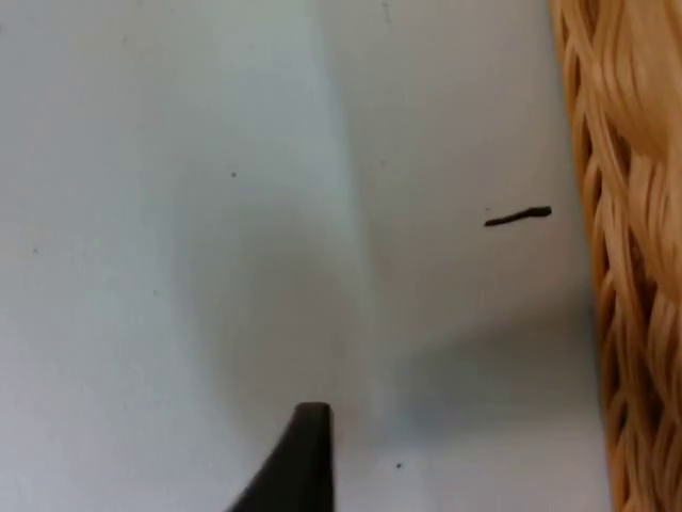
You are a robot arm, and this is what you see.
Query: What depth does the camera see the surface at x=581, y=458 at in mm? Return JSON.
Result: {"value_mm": 144}
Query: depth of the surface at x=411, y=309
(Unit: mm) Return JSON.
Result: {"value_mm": 131}
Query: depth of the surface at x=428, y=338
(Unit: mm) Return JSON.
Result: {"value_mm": 132}
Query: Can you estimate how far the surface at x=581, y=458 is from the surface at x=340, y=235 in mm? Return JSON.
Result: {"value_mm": 73}
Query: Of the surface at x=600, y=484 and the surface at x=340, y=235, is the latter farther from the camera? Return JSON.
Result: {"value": false}
